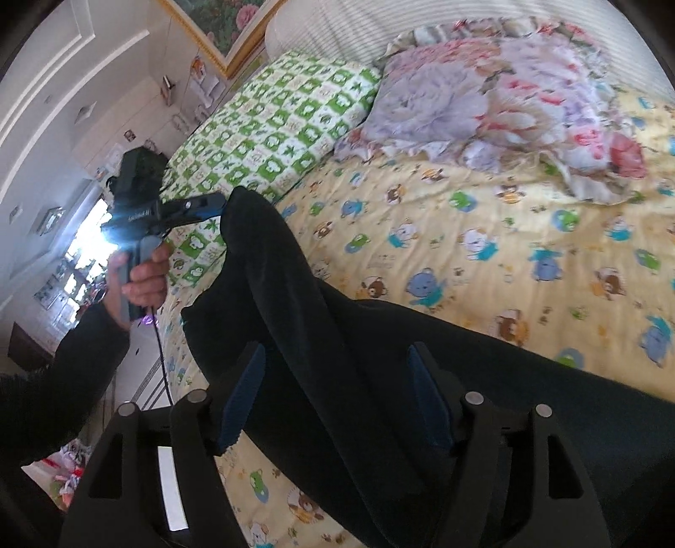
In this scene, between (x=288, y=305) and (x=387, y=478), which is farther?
(x=288, y=305)

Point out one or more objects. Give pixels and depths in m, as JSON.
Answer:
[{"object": "dark navy pants", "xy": [379, 358], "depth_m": 0.144}, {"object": "yellow cartoon-print bedsheet", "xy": [485, 236], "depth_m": 0.187}, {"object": "floor", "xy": [139, 380], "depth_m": 2.097}]

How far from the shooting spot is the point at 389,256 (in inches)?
9.19

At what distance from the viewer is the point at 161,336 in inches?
16.18

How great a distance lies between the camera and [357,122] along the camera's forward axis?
1.429 feet

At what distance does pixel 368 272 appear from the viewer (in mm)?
237

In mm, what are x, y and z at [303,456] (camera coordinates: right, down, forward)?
(-22, 124, 149)

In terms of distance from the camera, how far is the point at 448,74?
0.235m

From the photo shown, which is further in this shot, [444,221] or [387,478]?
[444,221]

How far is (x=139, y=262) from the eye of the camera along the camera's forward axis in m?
0.209

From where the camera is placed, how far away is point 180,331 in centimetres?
35.7

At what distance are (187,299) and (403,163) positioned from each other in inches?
16.28

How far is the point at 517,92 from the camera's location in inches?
6.82

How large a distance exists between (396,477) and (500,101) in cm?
34.2

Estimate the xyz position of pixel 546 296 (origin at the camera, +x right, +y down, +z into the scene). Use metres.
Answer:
(0.150, 0.013, 0.140)

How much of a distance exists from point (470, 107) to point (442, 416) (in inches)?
12.29

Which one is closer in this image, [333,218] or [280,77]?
[333,218]

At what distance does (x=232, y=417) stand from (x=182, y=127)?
3172 mm
